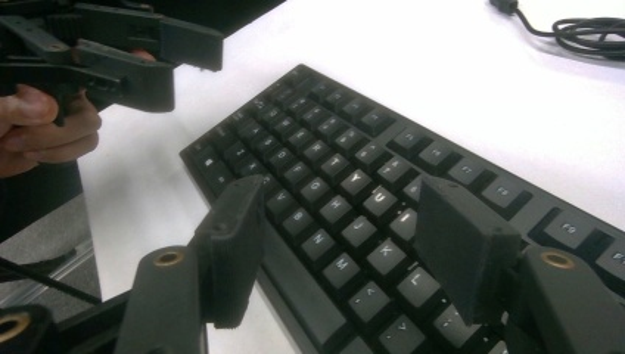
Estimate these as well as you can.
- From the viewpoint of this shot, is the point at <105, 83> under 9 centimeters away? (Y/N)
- N
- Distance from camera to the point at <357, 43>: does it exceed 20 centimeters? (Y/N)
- Y
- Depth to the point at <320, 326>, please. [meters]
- Depth: 0.137 meters.
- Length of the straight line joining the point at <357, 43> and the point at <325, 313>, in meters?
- They're about 0.253 meters apart.
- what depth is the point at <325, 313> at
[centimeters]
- About 14.0 centimeters from the camera.
